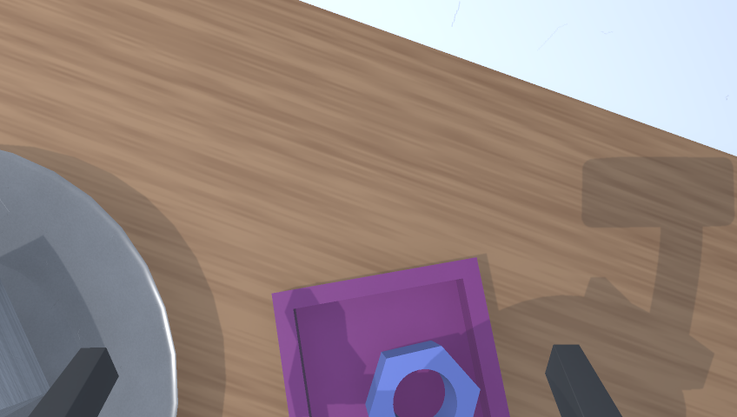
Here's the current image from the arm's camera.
Question: How far away from the viewer does the nut located at 414,360 sit? A rough figure will do.
Answer: about 19 cm

Question: Does point 332,321 lie beyond 8.6 cm of the camera?
Answer: yes

Question: Report the point-to-point distance between point 332,321 and the nut located at 414,360. A rough figure will do.
Answer: about 4 cm

Question: Report the point-to-point distance between point 432,267 and point 341,346. A rough figure will do.
Answer: about 5 cm

Question: How far do you reckon point 382,357 is from point 622,382? A rough figure will do.
Answer: about 11 cm

Question: Depth of point 382,357 from the viewer? A rough figure will do.
Answer: about 20 cm

